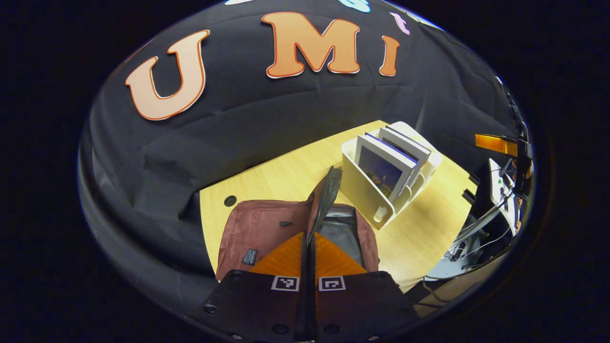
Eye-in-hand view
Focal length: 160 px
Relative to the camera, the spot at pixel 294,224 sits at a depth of 37.6 cm.
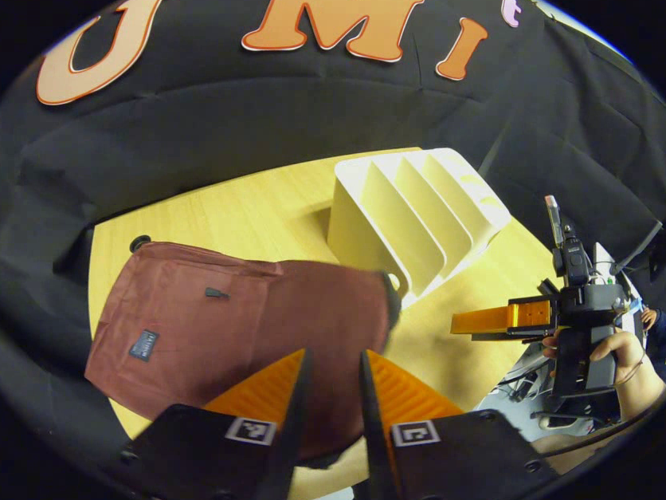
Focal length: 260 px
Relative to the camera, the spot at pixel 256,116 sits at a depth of 47.4 cm.
